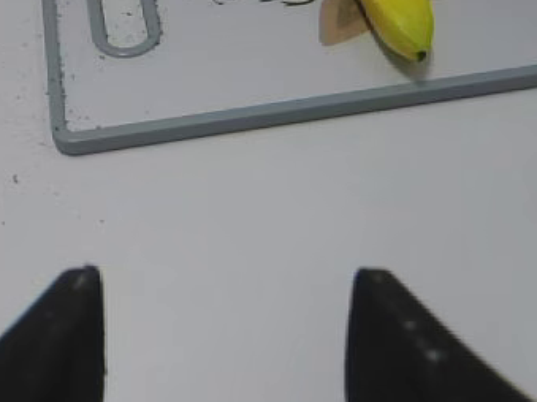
Q: Is the printed deer drawing at (342, 21) left or right of the gripper, and by how much?
A: 7.3 cm to the right.
Q: Along the approach vector, what's the offset from the TCP to the printed deer drawing at (342, 21)?
A: 34.9 cm.
